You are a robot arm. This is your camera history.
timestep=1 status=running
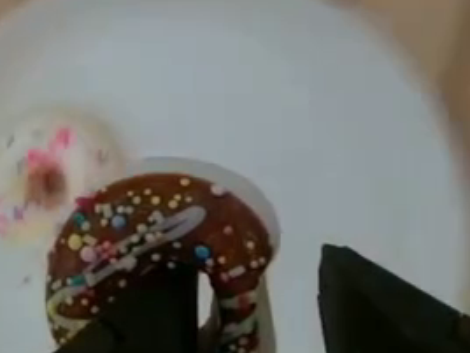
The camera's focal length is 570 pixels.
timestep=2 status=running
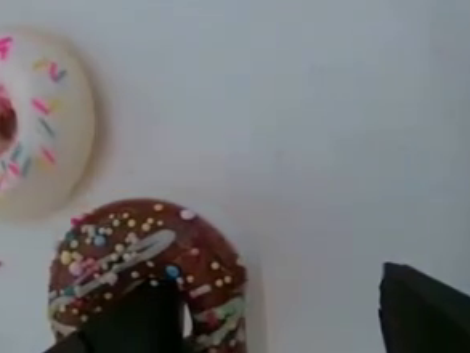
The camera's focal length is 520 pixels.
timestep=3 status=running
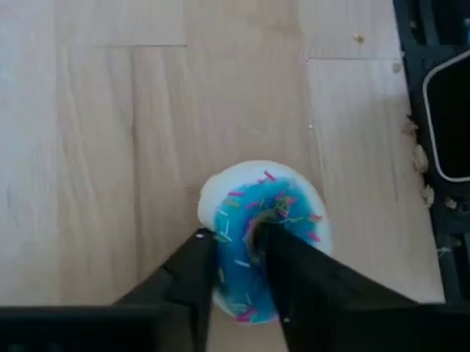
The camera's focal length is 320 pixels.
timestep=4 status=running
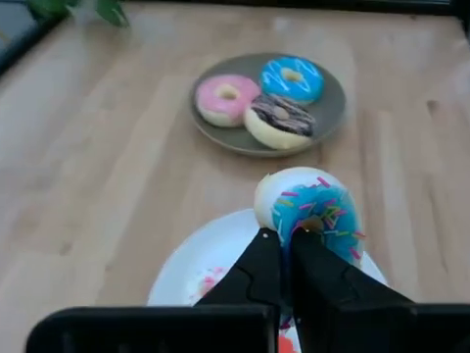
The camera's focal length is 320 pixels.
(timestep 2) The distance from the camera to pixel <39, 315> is 0.146 m.
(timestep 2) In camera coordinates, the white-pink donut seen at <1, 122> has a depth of 0.144 m.
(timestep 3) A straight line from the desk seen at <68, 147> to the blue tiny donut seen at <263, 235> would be 0.067 m long.
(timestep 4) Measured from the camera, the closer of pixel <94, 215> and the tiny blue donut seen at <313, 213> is the tiny blue donut seen at <313, 213>.
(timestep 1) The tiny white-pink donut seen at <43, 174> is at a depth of 0.201 m.
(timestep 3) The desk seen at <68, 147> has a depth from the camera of 0.095 m.
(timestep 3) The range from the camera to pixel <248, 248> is 0.092 m.
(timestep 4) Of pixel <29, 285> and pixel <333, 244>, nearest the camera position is pixel <333, 244>.
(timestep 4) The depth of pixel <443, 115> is 0.402 m.
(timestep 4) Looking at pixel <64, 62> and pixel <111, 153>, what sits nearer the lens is pixel <111, 153>.
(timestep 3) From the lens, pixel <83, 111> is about 0.097 m away.
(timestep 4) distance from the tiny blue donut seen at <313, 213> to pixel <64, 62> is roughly 0.544 m
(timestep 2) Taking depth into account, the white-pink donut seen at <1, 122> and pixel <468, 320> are 0.126 m apart.
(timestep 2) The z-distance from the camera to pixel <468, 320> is 0.077 m.
